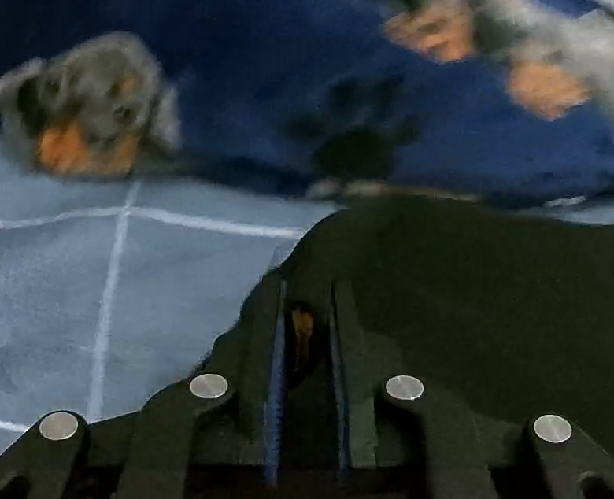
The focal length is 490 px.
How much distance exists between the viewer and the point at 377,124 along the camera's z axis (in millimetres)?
291

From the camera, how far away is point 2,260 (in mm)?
217

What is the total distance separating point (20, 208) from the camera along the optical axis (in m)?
0.240

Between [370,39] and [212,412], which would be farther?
[370,39]

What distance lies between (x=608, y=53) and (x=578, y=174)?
129 mm

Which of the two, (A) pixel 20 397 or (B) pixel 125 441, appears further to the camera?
(A) pixel 20 397

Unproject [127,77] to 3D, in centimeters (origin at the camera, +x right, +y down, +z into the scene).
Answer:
(-10.2, -9.4, 24.6)

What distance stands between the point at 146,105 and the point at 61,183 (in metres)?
0.071

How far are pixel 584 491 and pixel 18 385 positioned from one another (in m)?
0.211

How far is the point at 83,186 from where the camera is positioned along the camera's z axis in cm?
26.3

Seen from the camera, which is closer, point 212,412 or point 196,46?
point 212,412

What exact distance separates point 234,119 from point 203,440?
22.5cm

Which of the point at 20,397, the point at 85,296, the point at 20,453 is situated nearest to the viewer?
the point at 20,453

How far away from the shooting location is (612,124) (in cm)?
34.6

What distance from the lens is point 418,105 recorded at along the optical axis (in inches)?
11.50

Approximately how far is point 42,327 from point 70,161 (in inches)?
4.22

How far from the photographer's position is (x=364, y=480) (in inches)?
2.67

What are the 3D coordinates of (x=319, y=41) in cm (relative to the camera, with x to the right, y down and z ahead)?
(0.8, -12.4, 26.9)

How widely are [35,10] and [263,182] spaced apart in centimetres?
20.5

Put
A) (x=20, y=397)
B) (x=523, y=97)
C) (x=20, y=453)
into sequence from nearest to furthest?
(x=20, y=453), (x=20, y=397), (x=523, y=97)

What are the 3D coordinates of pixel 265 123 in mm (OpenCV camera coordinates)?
(-24, -73, 275)

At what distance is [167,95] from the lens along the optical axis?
0.254 metres

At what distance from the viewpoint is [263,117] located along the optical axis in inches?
10.76
